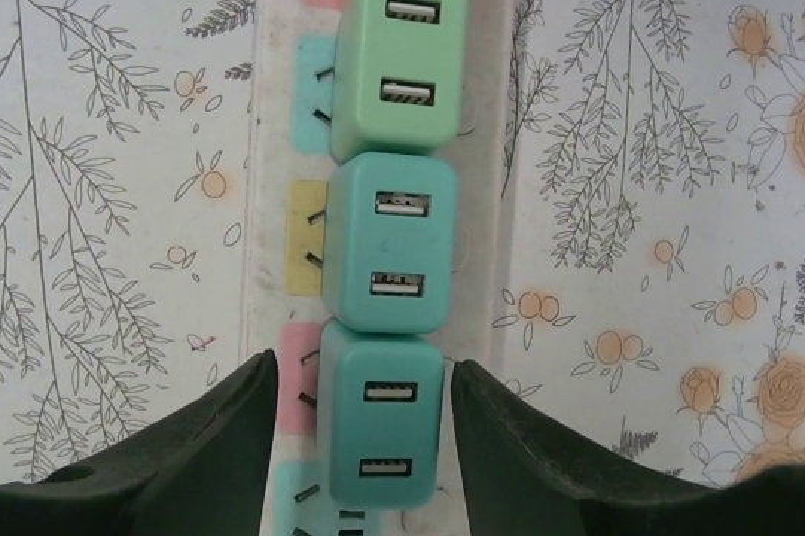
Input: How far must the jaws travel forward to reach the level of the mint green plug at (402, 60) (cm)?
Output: 4.0 centimeters
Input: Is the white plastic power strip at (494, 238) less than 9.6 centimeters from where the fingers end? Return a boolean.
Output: True
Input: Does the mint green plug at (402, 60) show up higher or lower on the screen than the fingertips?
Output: Higher
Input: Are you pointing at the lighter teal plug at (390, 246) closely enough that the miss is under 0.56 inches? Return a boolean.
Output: False
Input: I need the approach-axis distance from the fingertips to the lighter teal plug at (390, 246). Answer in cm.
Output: 1.1 centimeters
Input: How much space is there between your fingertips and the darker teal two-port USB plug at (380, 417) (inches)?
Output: 0.7 inches
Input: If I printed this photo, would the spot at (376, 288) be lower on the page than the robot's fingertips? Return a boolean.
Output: False
